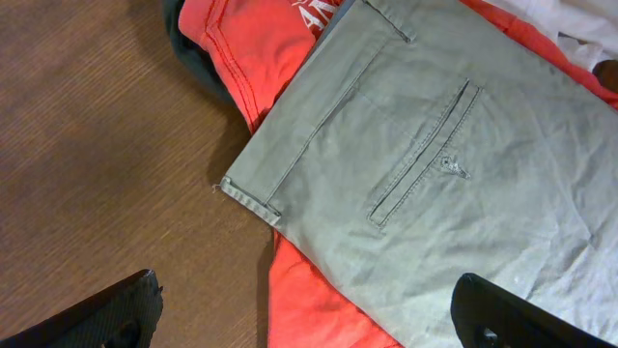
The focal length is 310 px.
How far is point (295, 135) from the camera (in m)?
0.228
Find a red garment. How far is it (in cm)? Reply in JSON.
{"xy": [252, 33], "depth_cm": 21.2}
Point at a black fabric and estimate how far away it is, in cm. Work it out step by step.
Pixel: (196, 59)
Opposite edges: (179, 60), (202, 49)
Size in pixels = sqrt((202 - 179)^2 + (60 - 49)^2) = 25 px
True size ≈ 1.8 cm
Distance from the camera = focal length * true size / size in pixels = 310 * 1.8 / 25 = 22.3 cm
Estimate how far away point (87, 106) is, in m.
0.246
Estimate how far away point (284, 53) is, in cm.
22.2
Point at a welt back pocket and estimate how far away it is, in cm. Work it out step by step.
Pixel: (408, 172)
Opposite edges: (370, 221), (476, 87)
Size in pixels = sqrt((476 - 370)^2 + (221 - 87)^2) = 171 px
True size ≈ 13.5 cm
Distance from the camera = focal length * true size / size in pixels = 310 * 13.5 / 171 = 24.5 cm
